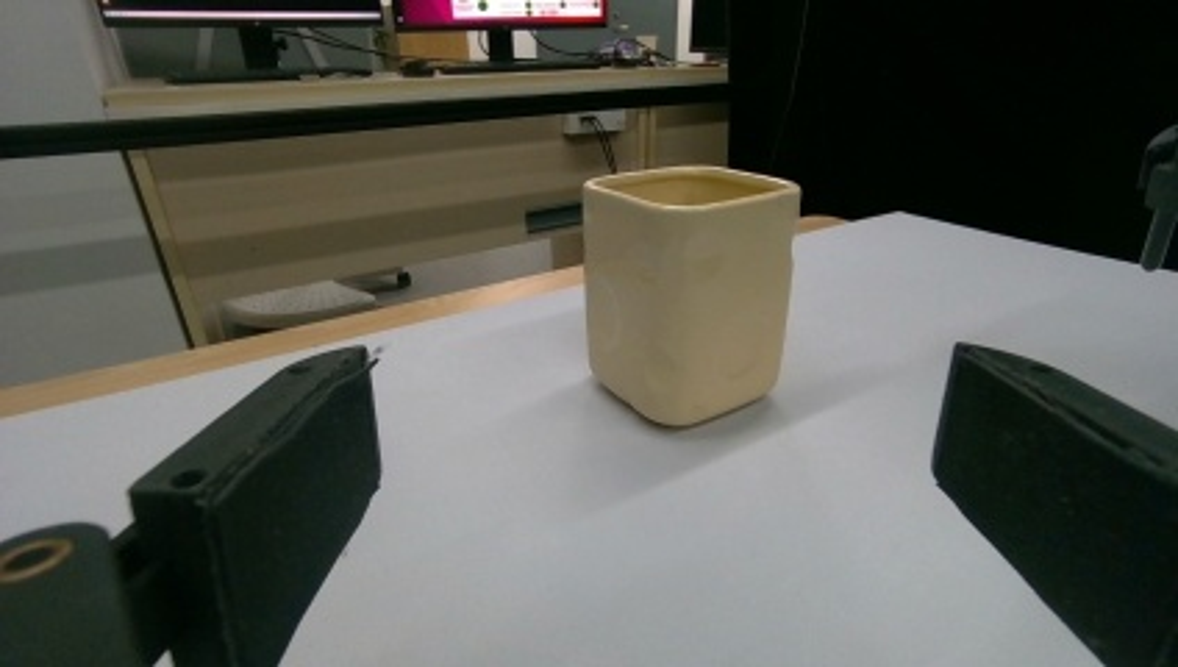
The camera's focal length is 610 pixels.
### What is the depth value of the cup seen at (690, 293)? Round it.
It's 10 in away.

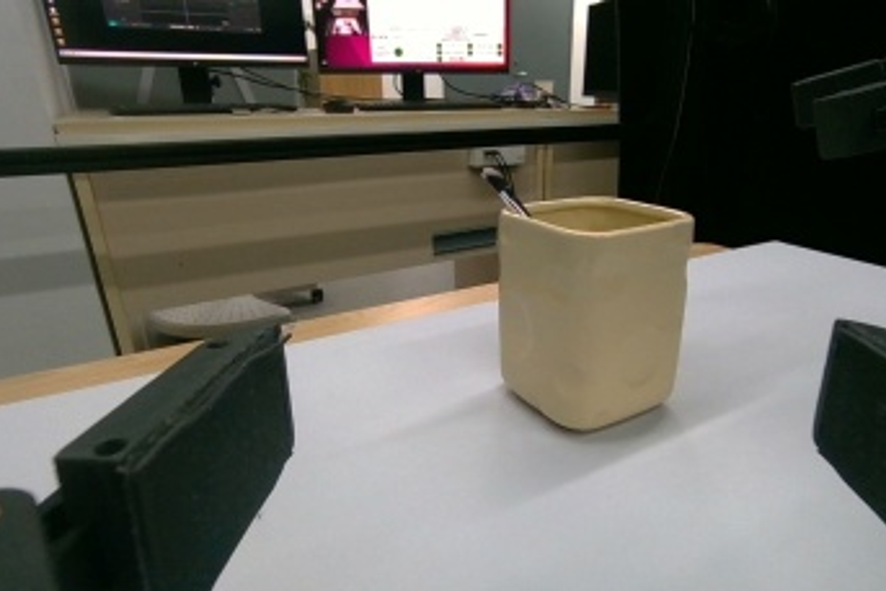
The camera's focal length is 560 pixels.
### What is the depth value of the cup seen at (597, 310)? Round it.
It's 10 in away.

